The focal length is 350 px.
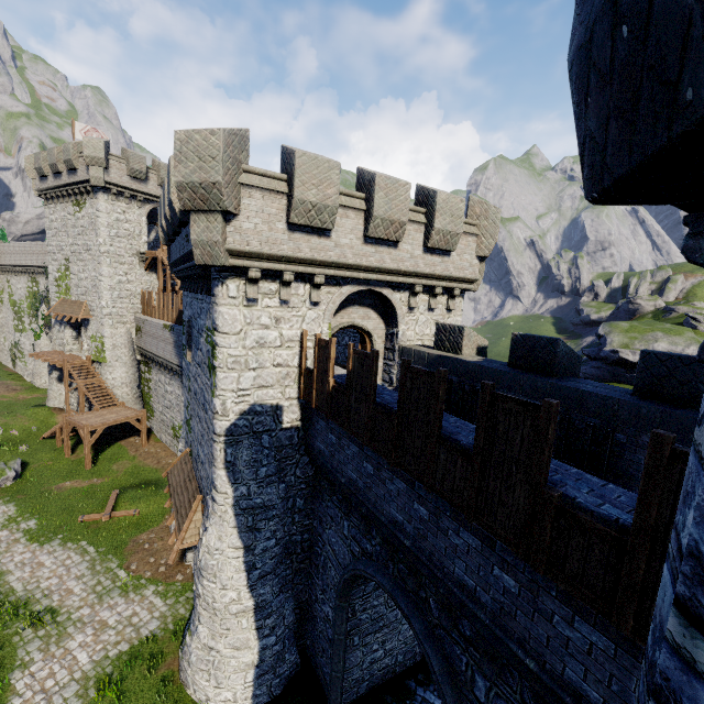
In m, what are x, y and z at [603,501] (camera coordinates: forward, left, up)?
(4.40, -3.14, -1.86)

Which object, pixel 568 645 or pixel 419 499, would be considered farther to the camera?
pixel 419 499

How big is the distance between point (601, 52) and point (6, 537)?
27.2 m

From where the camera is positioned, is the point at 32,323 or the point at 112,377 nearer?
the point at 112,377

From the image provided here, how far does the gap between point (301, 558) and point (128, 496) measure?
15135 millimetres

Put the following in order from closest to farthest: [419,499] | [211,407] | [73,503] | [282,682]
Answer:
1. [419,499]
2. [211,407]
3. [282,682]
4. [73,503]

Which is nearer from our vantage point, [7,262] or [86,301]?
[86,301]

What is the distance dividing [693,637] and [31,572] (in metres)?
23.4

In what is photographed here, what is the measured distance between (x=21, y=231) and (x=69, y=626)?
96234mm

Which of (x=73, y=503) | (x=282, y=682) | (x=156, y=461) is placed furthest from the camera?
(x=156, y=461)

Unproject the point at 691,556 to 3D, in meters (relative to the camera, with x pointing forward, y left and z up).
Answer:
(1.43, -1.38, -0.83)

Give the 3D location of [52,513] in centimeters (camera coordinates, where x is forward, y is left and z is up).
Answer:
(2011, 1712, -921)

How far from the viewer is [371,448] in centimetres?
785

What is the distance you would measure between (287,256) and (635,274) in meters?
86.7

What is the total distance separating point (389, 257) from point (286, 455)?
747cm

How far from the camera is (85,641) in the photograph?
13.1 m

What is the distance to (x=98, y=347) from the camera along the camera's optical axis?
1170 inches

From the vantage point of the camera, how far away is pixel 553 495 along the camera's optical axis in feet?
14.1

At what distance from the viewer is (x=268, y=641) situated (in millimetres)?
11641

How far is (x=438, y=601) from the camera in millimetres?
7188

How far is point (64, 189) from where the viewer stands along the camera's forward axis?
29.0m

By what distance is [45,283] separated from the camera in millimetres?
39125

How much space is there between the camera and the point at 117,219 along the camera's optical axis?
28547 millimetres
